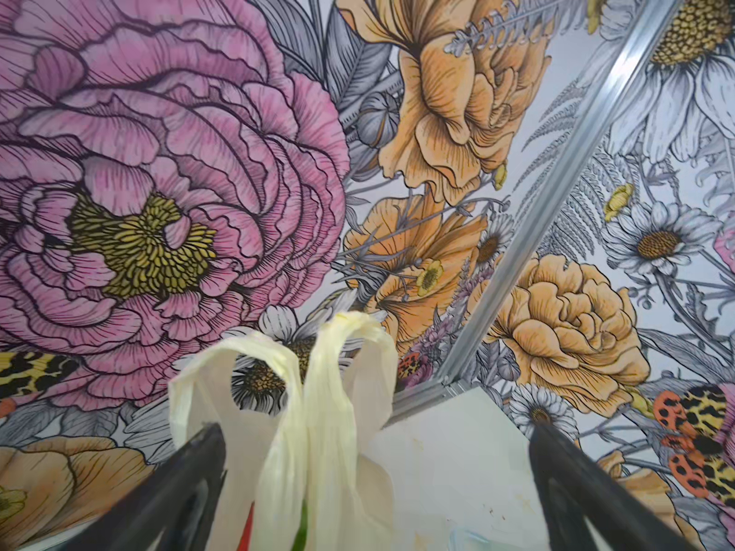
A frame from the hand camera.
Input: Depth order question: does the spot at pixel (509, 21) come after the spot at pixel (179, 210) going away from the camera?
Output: yes
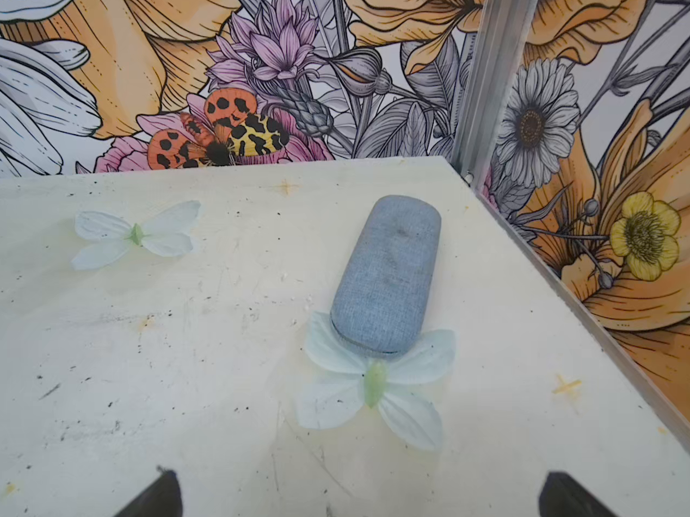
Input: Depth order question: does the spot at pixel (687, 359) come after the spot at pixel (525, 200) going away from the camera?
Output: no
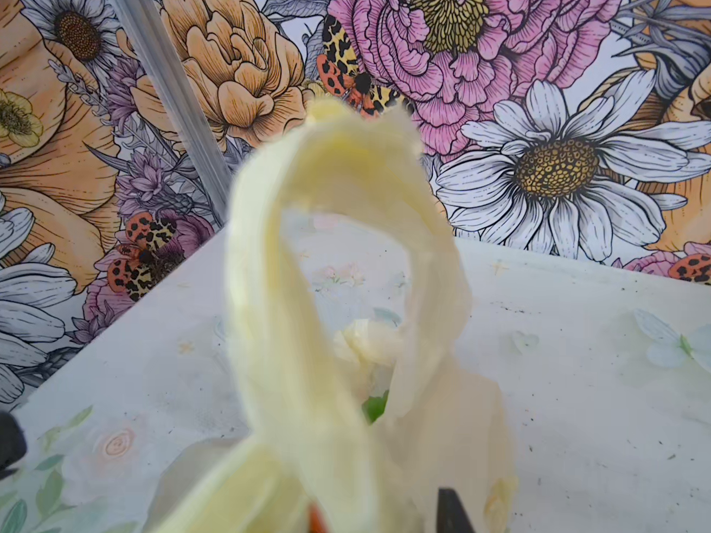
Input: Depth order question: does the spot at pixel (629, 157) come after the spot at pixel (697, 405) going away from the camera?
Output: yes
